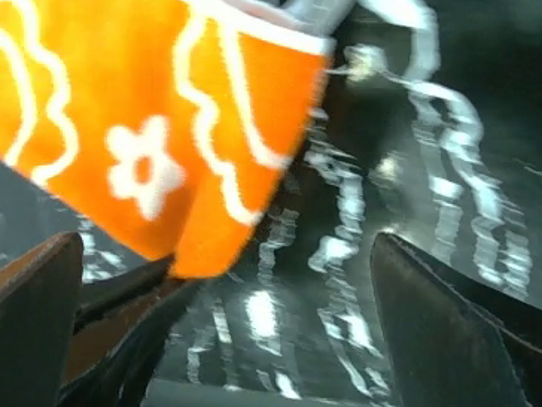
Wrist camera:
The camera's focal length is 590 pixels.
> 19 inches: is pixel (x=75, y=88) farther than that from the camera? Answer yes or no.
no
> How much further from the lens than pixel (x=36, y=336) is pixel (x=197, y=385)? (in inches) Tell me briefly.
It's 8.8 inches deeper.
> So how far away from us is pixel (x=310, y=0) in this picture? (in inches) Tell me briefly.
Its depth is about 9.1 inches.
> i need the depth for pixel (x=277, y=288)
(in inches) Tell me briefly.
The camera is 11.2 inches from pixel (x=277, y=288).
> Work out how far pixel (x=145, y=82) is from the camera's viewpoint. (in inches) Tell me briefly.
It's roughly 10.5 inches from the lens.
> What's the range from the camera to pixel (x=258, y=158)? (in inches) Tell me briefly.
Around 9.2 inches.
